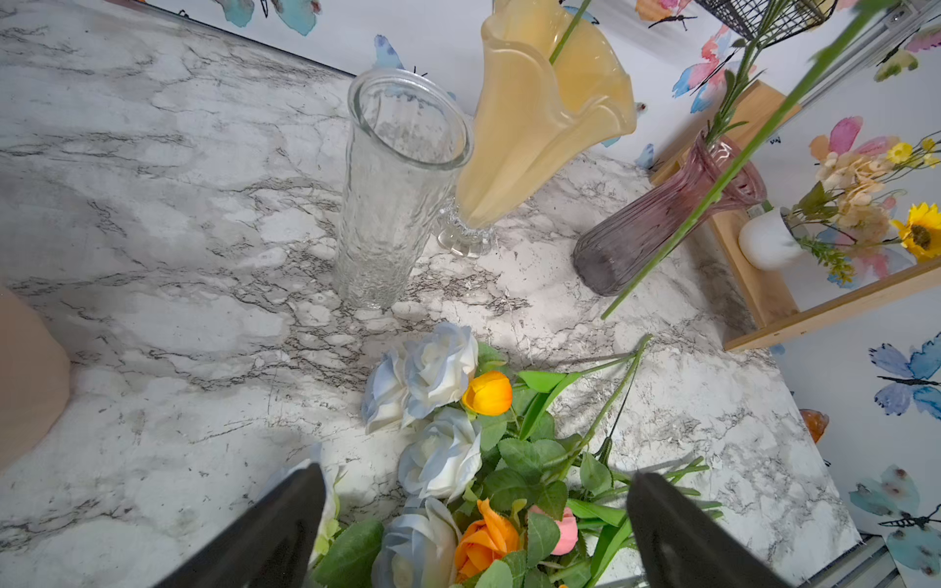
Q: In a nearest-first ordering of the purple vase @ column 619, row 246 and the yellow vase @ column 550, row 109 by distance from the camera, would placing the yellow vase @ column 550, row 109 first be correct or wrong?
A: Correct.
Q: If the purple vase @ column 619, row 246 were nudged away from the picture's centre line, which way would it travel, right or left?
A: Right.
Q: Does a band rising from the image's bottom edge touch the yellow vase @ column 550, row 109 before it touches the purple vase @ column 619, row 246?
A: No.
